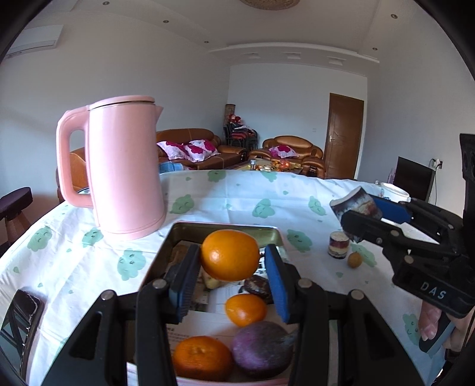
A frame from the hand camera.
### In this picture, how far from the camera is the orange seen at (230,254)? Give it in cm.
About 10.4 cm.

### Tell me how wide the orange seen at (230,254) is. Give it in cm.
About 3.6 cm.

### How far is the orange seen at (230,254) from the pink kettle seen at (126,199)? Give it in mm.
About 220 mm.

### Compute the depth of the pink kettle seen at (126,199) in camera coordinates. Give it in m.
About 0.248 m.

